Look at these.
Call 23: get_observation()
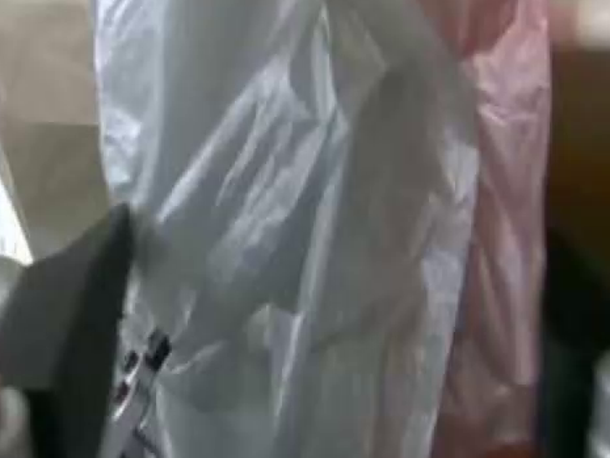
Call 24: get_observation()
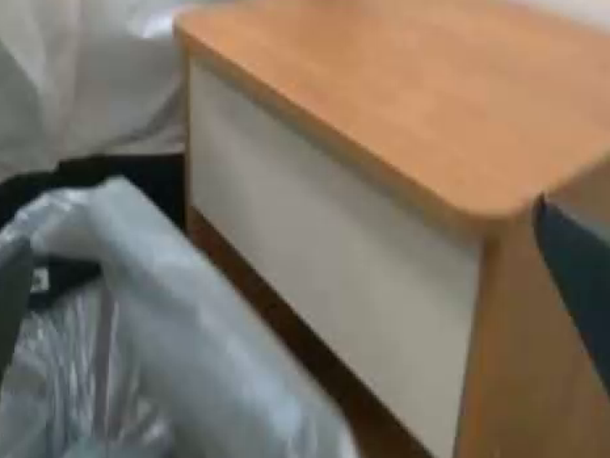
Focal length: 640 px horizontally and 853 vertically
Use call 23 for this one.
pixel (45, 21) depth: 38 cm
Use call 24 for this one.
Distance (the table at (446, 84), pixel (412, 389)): 18 cm
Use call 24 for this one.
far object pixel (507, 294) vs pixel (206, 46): Pixel (206, 46)
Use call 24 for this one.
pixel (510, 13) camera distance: 67 cm
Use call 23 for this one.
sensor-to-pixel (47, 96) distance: 38 cm
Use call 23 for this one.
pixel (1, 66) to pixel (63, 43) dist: 5 cm
